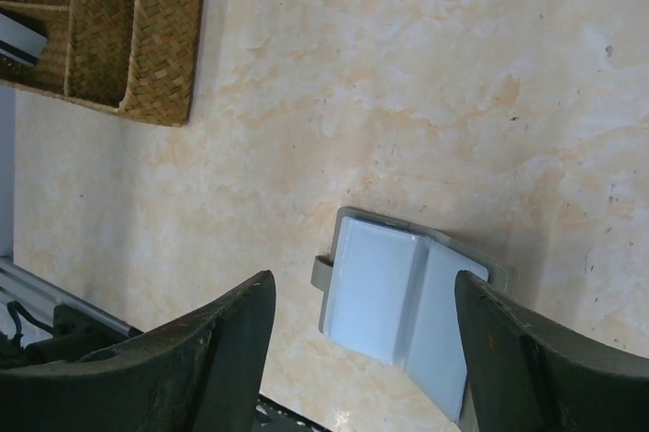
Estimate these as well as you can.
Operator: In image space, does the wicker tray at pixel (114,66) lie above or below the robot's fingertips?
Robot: above
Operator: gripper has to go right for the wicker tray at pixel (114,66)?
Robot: no
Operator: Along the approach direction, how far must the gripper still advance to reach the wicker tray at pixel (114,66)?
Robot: approx. 0.304 m
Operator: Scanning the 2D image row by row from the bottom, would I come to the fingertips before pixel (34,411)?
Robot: no
